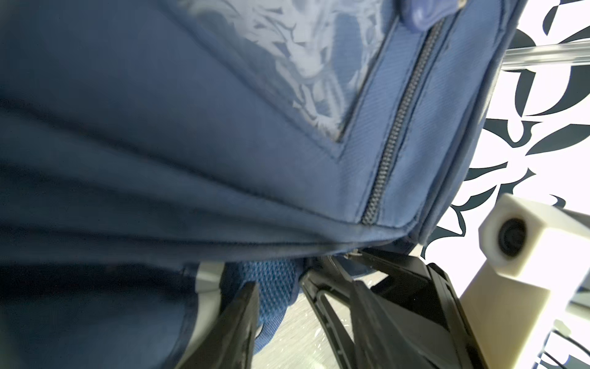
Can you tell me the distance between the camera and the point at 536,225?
87 mm

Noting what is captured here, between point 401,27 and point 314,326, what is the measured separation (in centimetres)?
27.4

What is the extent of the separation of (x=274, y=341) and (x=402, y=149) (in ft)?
0.644

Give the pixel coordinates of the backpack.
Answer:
(223,128)

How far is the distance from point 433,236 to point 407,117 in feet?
2.398

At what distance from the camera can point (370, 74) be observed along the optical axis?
89 millimetres

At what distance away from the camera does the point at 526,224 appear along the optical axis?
0.091 metres

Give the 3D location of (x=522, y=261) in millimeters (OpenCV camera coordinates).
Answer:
(93, 32, 86)

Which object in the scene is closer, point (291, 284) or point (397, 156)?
point (397, 156)

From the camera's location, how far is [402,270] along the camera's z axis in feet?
0.389

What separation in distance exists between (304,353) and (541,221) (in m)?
0.254

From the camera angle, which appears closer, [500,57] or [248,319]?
[248,319]

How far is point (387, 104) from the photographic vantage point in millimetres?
92

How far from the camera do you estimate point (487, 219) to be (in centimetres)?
10.5

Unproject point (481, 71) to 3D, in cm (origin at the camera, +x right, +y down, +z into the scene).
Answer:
(9.2, -5.1, 10.5)

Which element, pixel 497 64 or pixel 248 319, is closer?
pixel 248 319

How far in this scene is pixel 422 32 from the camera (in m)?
0.089

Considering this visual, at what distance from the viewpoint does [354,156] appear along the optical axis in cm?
8.9
